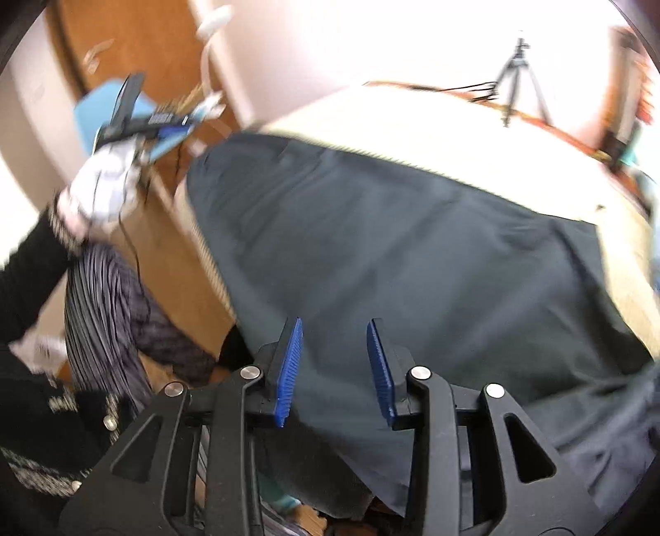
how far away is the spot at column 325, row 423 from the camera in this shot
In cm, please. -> around 14.4 cm
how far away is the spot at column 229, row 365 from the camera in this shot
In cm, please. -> around 54.3 cm
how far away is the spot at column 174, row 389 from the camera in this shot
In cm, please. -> around 6.2 cm
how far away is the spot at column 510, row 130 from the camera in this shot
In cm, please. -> around 31.0 cm
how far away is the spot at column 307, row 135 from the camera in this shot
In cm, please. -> around 40.6 cm
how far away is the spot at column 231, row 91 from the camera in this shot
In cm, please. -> around 123.5 cm
